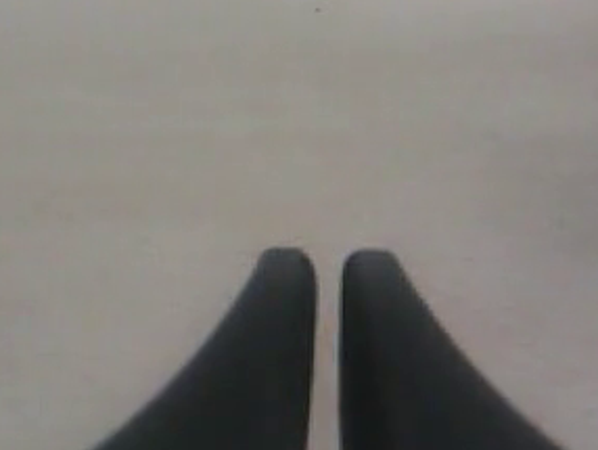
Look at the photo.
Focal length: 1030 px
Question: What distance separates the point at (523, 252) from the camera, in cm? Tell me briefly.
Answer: The range from the camera to the point at (523, 252) is 40.7cm.

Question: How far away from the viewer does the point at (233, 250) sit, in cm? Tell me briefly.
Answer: The point at (233, 250) sits 41.0cm from the camera.

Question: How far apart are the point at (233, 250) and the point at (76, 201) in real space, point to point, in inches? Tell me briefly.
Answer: A straight line from the point at (233, 250) to the point at (76, 201) would be 2.9in long.

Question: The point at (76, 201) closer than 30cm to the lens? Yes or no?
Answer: No

